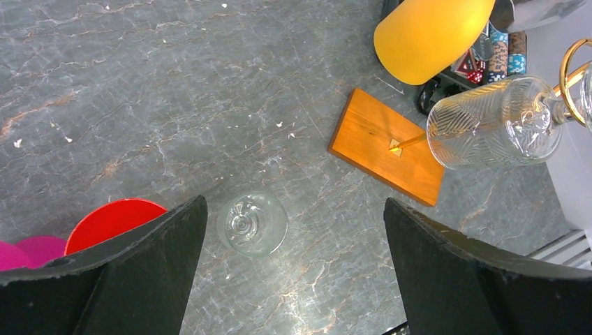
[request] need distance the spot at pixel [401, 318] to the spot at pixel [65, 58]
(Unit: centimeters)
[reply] 60 centimeters
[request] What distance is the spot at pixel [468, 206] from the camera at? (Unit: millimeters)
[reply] 568 millimeters
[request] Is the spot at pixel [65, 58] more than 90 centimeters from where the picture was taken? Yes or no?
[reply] No
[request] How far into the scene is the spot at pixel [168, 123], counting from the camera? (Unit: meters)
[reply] 0.40 meters
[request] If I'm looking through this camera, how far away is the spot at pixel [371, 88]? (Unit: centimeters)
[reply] 53 centimeters
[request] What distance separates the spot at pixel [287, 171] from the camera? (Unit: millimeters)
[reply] 450 millimeters
